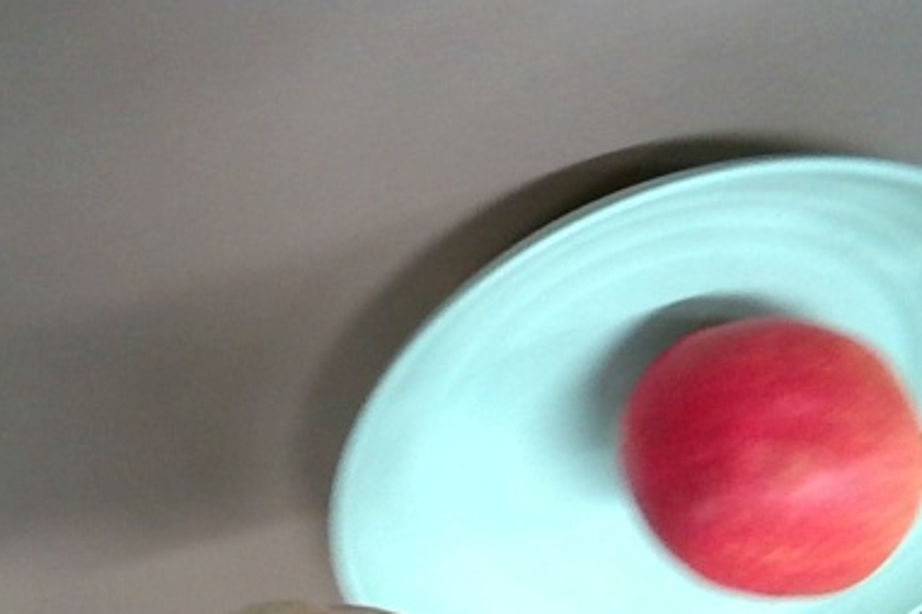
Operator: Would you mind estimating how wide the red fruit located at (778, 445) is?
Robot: Approximately 2.8 in.
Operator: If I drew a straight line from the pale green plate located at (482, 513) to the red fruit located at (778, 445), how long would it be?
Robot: It comes to 4.1 in.
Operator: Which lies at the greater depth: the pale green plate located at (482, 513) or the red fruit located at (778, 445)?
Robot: It's the pale green plate.
